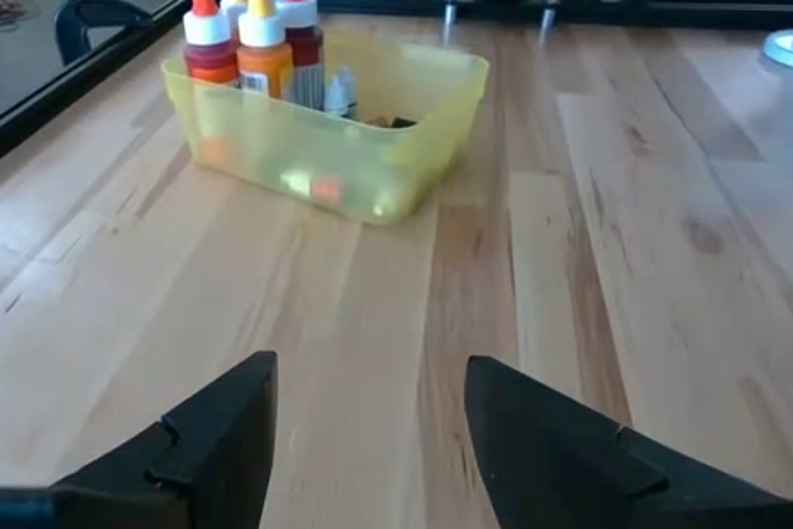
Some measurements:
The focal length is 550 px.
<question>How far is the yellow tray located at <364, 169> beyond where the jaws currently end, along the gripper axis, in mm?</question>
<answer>221 mm</answer>
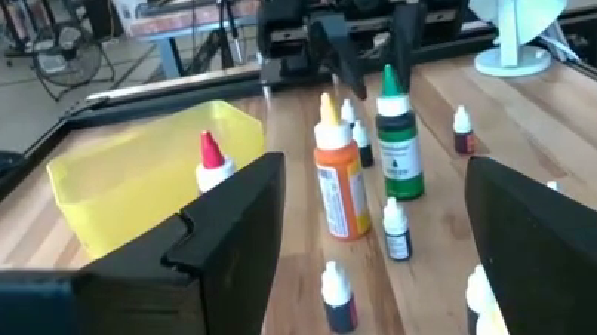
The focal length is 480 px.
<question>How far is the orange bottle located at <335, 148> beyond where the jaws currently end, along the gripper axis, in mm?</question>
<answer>232 mm</answer>
